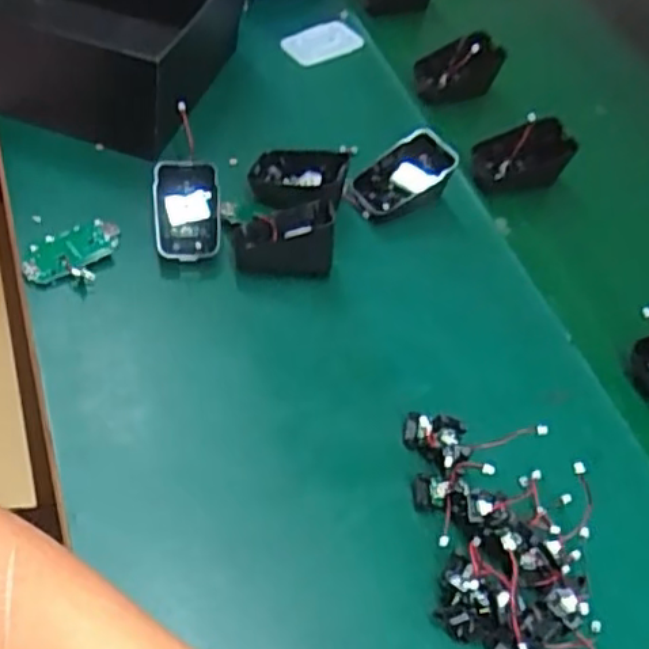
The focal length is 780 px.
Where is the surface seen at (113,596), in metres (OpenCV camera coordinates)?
(-0.097, 0.126, 0.335)

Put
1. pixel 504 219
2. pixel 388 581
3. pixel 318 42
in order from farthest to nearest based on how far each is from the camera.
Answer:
pixel 318 42 > pixel 504 219 > pixel 388 581

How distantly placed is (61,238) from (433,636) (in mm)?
350

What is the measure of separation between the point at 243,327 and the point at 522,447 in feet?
0.612

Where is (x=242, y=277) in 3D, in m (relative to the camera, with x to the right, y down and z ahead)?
(-0.060, -0.031, 0.546)

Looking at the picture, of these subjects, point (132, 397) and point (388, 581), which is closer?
point (388, 581)

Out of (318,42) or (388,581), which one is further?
(318,42)

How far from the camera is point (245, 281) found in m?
0.547

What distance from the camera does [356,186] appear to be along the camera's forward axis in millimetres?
604

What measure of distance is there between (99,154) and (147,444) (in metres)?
0.267

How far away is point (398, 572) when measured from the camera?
0.429 meters

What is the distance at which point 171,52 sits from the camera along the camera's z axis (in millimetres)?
558

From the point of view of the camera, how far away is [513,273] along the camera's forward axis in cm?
58.3

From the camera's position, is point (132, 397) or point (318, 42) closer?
point (132, 397)

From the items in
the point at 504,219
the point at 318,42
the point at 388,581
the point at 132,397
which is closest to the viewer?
the point at 388,581

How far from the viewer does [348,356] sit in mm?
520

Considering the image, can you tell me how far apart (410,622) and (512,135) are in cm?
38.4

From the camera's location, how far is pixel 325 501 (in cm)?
45.1

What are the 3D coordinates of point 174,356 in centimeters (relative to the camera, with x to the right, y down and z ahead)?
(-10.0, 2.2, 50.1)

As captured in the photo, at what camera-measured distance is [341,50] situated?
0.737 m

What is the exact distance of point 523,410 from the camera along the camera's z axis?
0.509 metres

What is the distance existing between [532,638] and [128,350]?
0.287 metres

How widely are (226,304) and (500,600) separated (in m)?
0.254
